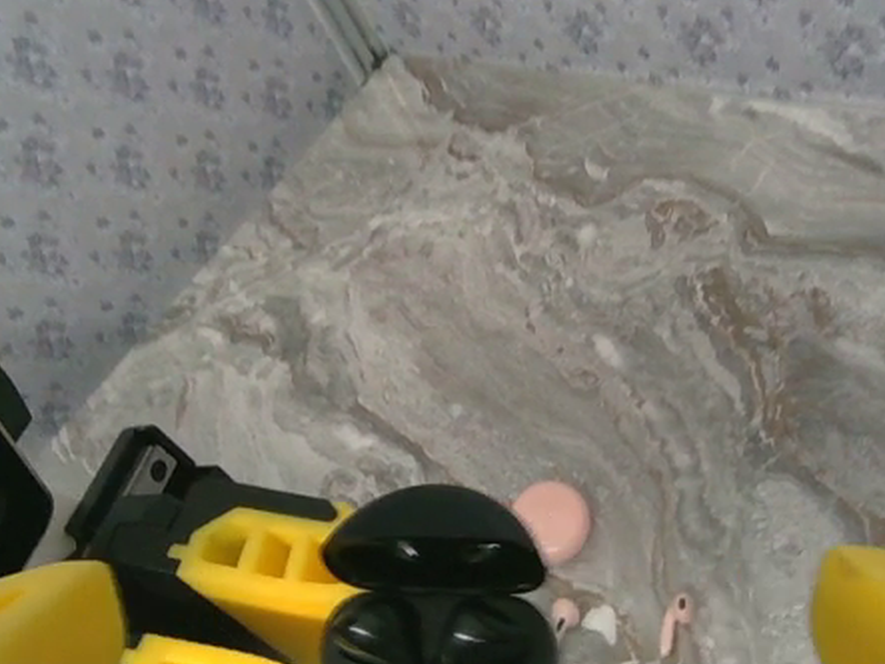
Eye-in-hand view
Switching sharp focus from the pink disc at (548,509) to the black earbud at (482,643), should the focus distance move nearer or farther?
nearer
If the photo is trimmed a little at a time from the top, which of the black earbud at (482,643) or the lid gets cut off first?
the lid
